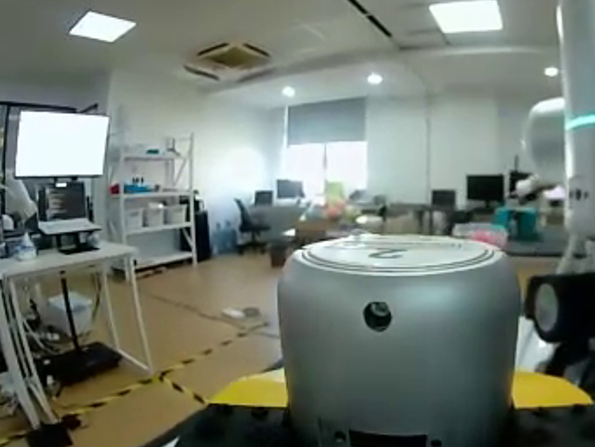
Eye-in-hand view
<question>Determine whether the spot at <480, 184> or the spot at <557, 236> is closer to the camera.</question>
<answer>spot at <557, 236></answer>
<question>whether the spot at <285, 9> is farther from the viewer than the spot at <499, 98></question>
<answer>no</answer>
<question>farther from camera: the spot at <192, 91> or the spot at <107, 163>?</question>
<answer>spot at <192, 91></answer>
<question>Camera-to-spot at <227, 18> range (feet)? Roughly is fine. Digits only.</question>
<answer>10</answer>
